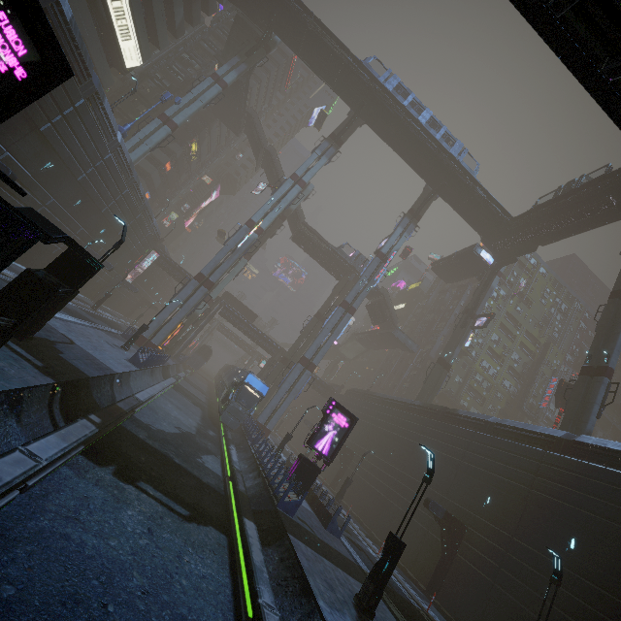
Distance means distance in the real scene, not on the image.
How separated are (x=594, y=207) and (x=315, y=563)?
144ft

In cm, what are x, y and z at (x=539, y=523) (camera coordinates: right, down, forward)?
(1389, 1295, 1888)

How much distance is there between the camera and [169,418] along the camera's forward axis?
66.7 ft

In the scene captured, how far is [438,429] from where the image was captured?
30.6 meters

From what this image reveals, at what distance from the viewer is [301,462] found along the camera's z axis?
18.6m

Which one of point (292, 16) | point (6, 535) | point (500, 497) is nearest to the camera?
point (6, 535)

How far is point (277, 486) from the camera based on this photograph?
15.8 m

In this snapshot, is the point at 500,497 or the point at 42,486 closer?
the point at 42,486

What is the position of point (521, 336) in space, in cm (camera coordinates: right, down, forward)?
(4301, 524, 6328)

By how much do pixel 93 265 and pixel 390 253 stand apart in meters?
38.2

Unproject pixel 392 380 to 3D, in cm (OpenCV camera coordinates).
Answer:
(1687, 1447, 6388)

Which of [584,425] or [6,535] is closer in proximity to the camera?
[6,535]

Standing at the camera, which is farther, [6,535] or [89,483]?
[89,483]

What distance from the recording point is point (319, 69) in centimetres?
4156

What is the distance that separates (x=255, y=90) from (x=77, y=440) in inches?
2849

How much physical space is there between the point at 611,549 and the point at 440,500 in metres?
11.0

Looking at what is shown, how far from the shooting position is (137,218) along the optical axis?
38.3 meters

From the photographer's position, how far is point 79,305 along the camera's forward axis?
30.2m

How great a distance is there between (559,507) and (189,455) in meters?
21.6

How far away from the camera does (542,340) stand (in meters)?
64.9

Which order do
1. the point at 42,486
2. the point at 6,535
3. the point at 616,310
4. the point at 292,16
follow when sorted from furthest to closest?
1. the point at 292,16
2. the point at 616,310
3. the point at 42,486
4. the point at 6,535

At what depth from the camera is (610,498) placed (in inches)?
664

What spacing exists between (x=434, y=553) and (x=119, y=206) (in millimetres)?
42867
